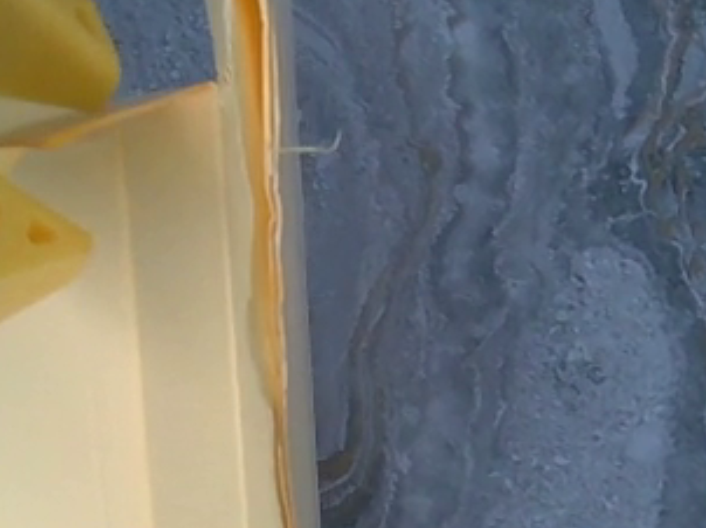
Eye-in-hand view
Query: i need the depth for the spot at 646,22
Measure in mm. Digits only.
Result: 319
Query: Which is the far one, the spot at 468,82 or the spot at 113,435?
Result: spot at 468,82
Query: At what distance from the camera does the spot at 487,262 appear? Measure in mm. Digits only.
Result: 298
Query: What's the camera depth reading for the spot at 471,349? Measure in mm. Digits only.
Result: 292
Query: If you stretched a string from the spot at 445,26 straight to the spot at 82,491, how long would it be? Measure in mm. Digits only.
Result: 192
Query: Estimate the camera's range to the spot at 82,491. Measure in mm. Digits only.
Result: 227
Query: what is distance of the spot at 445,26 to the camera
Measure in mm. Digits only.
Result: 317
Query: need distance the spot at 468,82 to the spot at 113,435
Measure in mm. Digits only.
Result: 168
